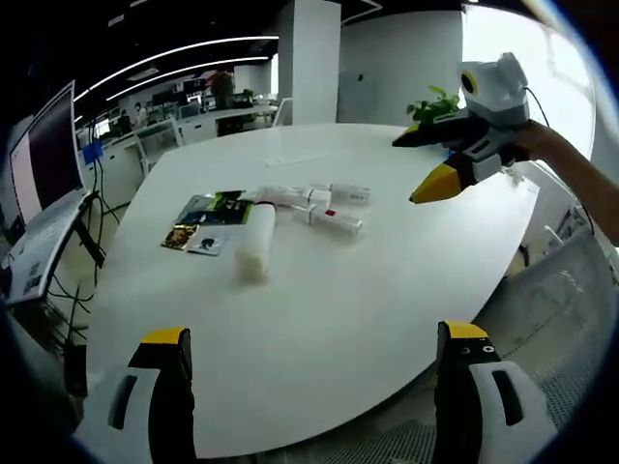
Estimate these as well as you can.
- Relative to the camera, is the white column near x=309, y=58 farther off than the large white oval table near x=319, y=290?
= yes
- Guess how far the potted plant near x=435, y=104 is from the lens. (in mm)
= 726
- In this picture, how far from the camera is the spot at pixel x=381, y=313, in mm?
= 222
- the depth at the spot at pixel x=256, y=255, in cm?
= 24.4
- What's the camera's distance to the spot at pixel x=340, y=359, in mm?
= 181
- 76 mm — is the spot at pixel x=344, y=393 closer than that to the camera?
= no
